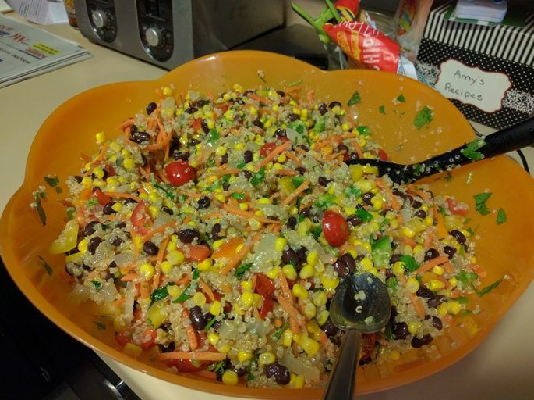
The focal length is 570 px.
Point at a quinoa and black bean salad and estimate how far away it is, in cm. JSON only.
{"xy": [256, 237], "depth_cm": 41.9}
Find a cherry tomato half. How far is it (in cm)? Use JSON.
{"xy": [335, 228], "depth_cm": 42.4}
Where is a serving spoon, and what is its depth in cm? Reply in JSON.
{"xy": [457, 155], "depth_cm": 44.6}
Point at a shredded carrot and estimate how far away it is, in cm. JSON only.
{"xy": [192, 355], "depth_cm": 36.6}
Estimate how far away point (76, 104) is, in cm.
48.2
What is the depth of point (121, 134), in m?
0.511
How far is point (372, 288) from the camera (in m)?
0.391
